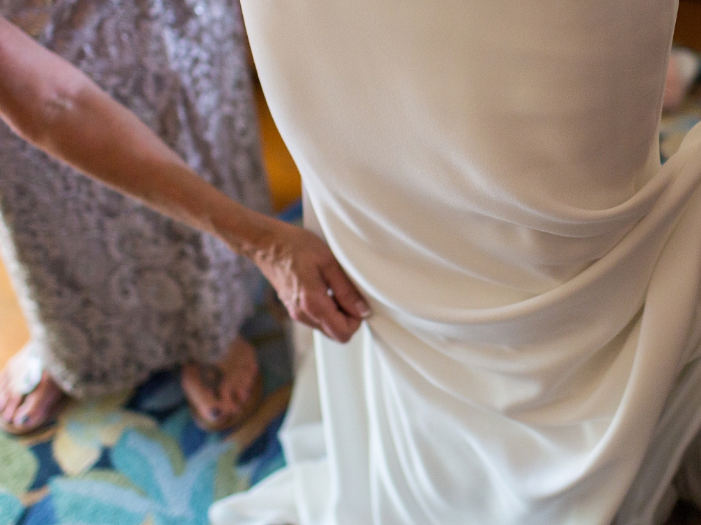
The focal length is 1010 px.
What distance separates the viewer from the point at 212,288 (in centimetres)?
149

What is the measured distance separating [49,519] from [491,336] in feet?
2.66

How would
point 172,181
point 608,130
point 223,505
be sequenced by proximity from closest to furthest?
point 608,130, point 172,181, point 223,505

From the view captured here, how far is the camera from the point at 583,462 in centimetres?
93

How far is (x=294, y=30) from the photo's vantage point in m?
0.78

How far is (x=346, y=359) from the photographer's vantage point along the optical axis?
113 centimetres

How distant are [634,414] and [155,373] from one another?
94cm

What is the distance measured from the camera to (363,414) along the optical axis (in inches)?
46.1

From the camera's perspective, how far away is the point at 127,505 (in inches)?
56.6

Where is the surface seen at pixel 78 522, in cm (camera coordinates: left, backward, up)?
(36, -143, -35)

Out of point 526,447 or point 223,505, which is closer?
point 526,447

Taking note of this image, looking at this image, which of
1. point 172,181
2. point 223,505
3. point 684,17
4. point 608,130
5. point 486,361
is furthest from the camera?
point 684,17

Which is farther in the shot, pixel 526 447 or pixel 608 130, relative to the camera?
pixel 526 447

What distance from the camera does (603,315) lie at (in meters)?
0.86

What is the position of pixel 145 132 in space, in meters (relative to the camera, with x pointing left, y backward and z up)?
(0.22, -1.13, 0.14)

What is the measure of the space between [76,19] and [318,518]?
67 centimetres

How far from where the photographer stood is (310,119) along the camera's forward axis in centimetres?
83

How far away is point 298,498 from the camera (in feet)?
4.27

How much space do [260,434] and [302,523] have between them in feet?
0.76

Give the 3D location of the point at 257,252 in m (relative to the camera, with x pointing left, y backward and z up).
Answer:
(0.10, -1.08, 0.01)

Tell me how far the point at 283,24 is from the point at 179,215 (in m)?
0.39

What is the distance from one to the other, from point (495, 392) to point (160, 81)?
0.63m

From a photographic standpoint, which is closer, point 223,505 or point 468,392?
point 468,392
